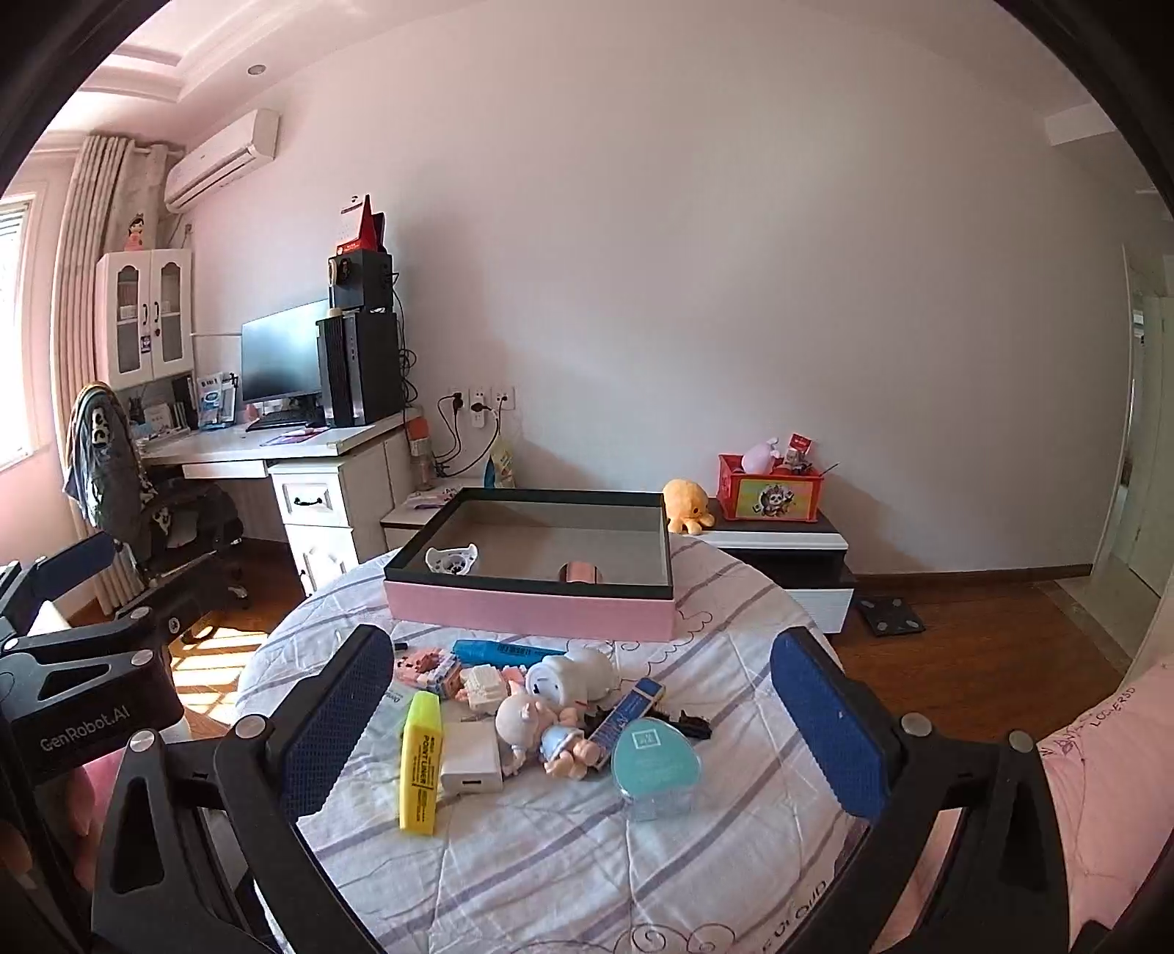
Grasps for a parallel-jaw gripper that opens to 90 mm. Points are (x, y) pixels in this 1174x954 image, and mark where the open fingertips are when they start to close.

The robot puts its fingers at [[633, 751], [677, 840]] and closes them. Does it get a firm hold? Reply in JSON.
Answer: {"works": false, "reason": "finger_hits_object"}

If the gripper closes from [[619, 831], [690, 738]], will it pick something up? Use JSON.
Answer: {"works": true}

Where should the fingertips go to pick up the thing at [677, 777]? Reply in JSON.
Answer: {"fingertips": [[582, 798], [718, 768]]}

